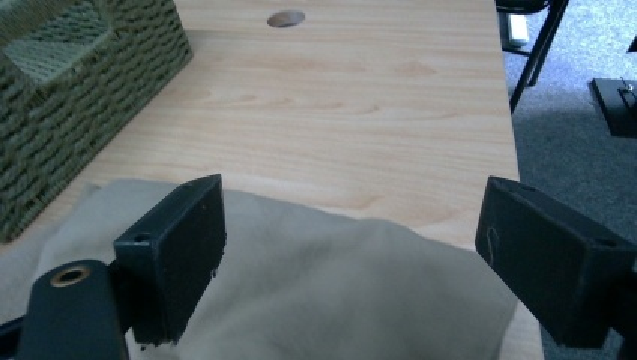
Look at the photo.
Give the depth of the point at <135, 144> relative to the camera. It's roughly 28.8 centimetres from the lens.
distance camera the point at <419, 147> 25.0 centimetres.
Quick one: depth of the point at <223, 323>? The depth is 17.1 centimetres.
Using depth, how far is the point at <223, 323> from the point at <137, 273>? The distance is about 12.2 centimetres.
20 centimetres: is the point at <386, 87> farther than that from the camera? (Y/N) Y.
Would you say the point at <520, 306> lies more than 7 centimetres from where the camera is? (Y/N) Y.
